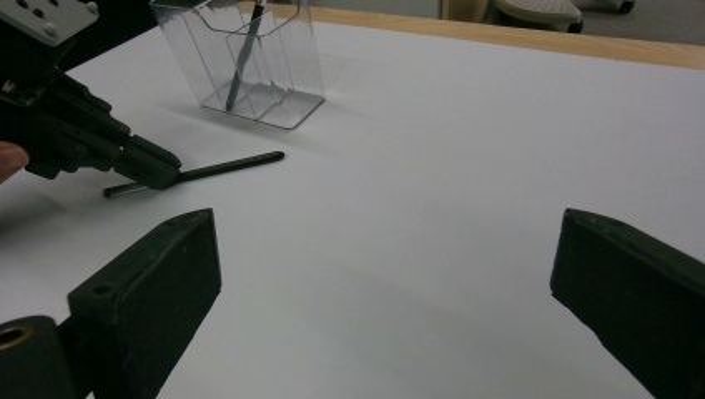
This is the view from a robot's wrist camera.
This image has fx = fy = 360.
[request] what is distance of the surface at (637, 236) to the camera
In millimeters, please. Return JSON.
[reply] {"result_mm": 74}
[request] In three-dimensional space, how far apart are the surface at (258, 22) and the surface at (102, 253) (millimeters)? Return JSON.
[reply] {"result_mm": 216}
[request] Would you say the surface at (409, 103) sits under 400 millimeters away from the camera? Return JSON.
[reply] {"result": true}
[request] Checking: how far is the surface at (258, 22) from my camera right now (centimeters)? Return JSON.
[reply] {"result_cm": 30.1}
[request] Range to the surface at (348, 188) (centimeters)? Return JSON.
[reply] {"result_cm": 26.6}
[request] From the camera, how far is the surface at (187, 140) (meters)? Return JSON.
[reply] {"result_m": 0.334}
